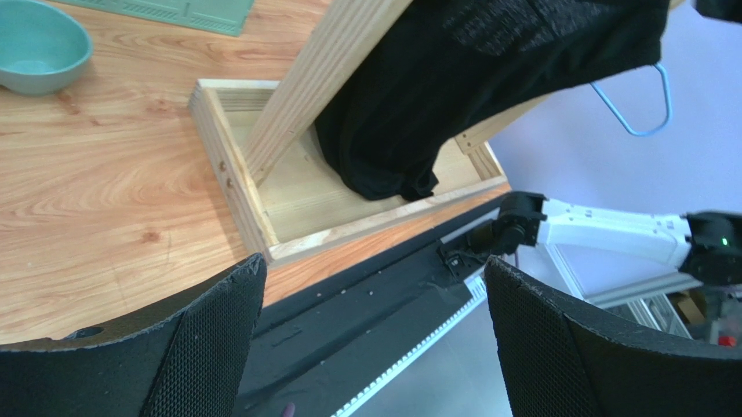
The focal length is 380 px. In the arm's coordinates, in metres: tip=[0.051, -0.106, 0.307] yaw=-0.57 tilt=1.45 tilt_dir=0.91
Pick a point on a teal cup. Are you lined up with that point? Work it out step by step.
Teal cup: pixel (44, 39)
Where the gripper would land, going straight down: (195, 363)
Error right in the image ≈ -0.220 m
Error up in the image ≈ 0.279 m
Image right, in the arm's axes = (cos(yaw), sin(yaw)) = (cos(-0.57), sin(-0.57)) = (0.842, -0.540)
Image up, in the arm's axes = (-sin(yaw), cos(yaw)) = (0.540, 0.842)
Move = error right × image right + error up × image up = -0.220 × (0.842, -0.540) + 0.279 × (0.540, 0.842) = (-0.035, 0.354) m
New position = tip + move = (0.051, -0.106) + (-0.035, 0.354) = (0.016, 0.248) m
Length of the move = √((-0.035)² + 0.354²) = 0.356 m
Lined up (within 0.02 m)? 0.356 ≥ 0.02, so no
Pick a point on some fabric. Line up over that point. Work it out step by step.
Fabric: pixel (470, 55)
Where the gripper would land, going straight down: (195, 363)
Error right in the image ≈ 0.125 m
Error up in the image ≈ 0.253 m
Image right, in the arm's axes = (cos(yaw), sin(yaw)) = (cos(-0.57), sin(-0.57)) = (0.842, -0.540)
Image up, in the arm's axes = (-sin(yaw), cos(yaw)) = (0.540, 0.842)
Move = error right × image right + error up × image up = 0.125 × (0.842, -0.540) + 0.253 × (0.540, 0.842) = (0.242, 0.146) m
New position = tip + move = (0.051, -0.106) + (0.242, 0.146) = (0.293, 0.040) m
Length of the move = √(0.242² + 0.146²) = 0.283 m
Lined up before the move (within 0.02 m)? 0.283 ≥ 0.02, so no
